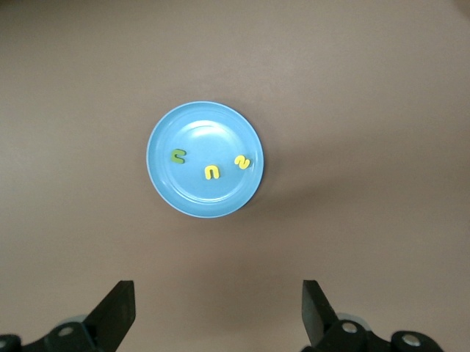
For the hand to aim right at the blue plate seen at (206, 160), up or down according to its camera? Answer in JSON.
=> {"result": "up"}
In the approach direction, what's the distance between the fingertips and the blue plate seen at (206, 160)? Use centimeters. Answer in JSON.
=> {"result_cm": 33.6}
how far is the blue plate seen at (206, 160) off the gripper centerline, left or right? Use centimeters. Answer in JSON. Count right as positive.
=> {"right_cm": -4.3}
